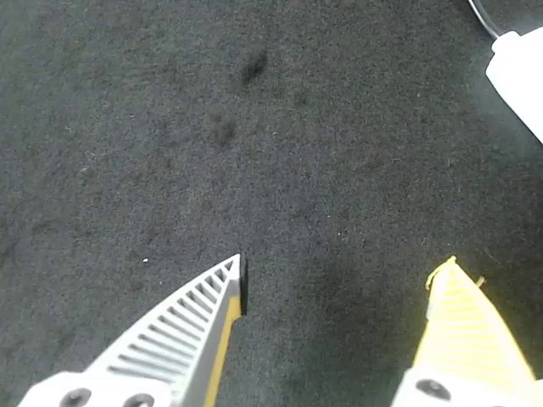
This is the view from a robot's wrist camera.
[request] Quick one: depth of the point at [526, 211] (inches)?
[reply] 6.6in
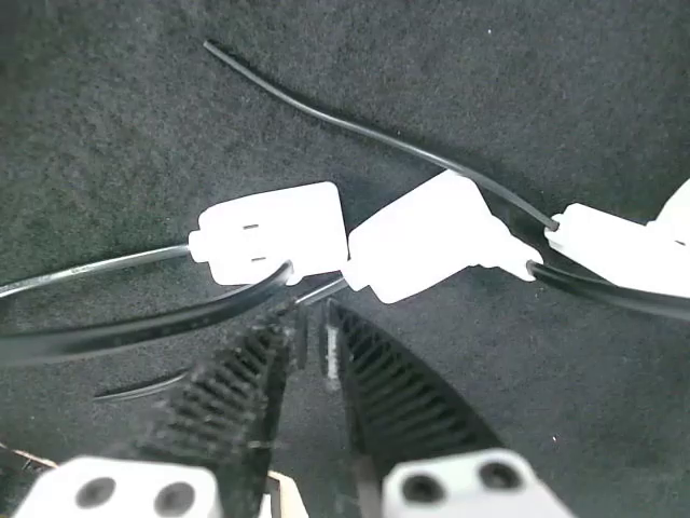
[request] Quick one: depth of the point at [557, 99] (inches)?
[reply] 6.6in
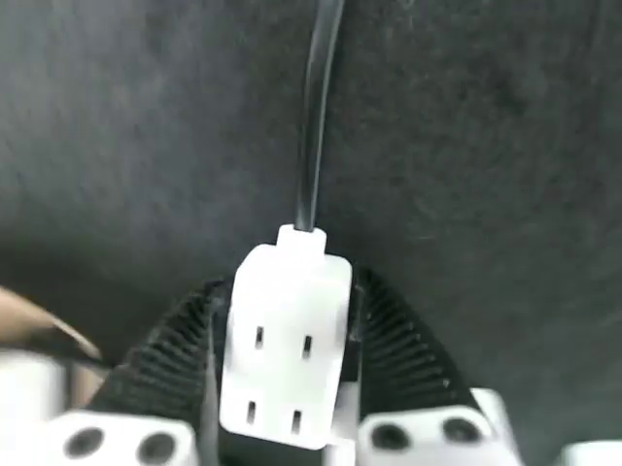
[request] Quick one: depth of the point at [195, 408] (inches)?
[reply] 3.3in
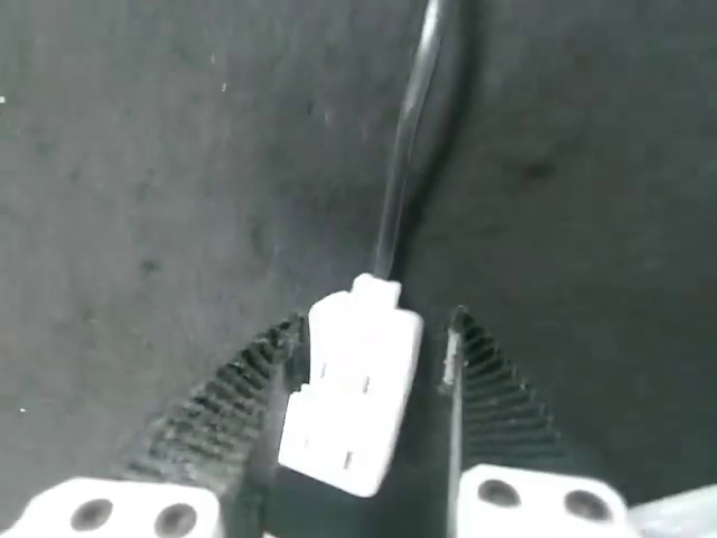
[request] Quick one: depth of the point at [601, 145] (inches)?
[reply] 4.8in
